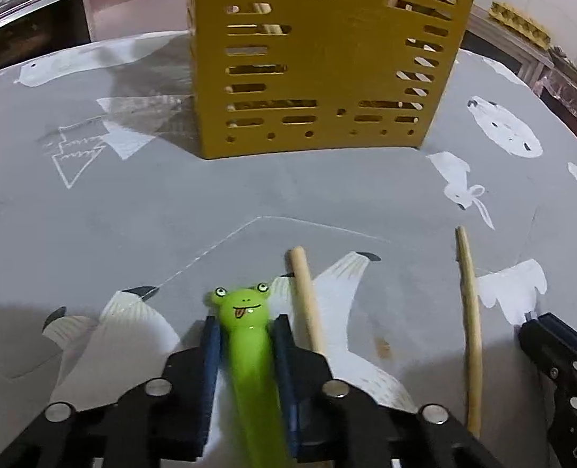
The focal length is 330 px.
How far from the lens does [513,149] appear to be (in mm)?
246

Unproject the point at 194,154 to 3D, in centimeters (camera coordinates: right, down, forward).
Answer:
(-5.2, -4.5, 17.6)

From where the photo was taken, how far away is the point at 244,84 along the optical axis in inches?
5.77

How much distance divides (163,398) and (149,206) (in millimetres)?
104

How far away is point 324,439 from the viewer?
6.5 cm

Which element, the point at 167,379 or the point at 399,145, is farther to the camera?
the point at 399,145

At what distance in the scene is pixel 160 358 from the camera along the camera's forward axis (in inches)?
4.35

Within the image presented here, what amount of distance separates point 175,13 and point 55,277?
1.158m

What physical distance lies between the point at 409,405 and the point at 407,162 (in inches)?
5.73

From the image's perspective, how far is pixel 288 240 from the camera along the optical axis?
150 mm

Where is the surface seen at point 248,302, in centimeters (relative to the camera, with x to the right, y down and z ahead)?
(-1.4, 2.5, 11.6)

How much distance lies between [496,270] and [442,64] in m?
0.123

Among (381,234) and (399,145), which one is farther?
(399,145)

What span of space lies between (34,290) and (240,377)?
10.1 centimetres

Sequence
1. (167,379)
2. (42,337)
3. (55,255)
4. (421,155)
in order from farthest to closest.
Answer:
(421,155)
(55,255)
(42,337)
(167,379)

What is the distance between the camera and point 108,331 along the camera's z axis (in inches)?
4.42

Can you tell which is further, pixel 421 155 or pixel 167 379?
pixel 421 155

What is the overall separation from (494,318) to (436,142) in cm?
13.4

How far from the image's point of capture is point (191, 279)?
0.433 feet

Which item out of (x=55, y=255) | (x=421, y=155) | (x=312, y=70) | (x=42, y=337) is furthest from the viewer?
(x=421, y=155)

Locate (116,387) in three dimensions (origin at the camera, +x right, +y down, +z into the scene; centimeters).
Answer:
(-6.2, 5.7, 10.0)

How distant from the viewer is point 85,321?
0.368 ft

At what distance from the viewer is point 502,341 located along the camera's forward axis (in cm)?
13.5
